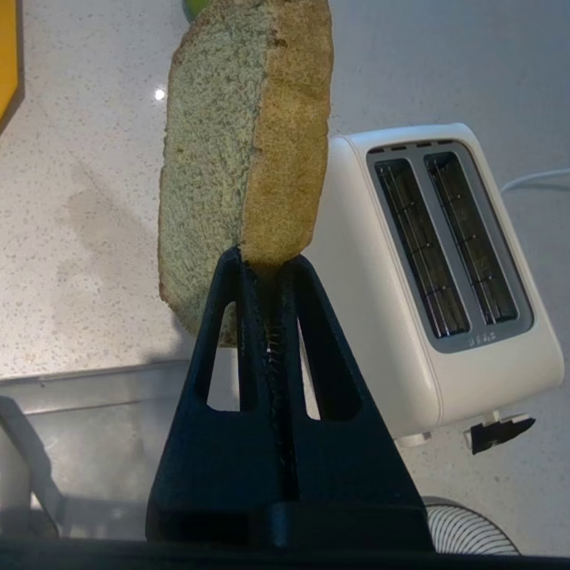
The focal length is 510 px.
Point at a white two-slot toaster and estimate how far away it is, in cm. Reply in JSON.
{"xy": [440, 260], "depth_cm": 33.9}
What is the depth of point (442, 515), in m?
0.445
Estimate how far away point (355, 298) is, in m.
0.365
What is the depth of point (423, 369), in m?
0.319
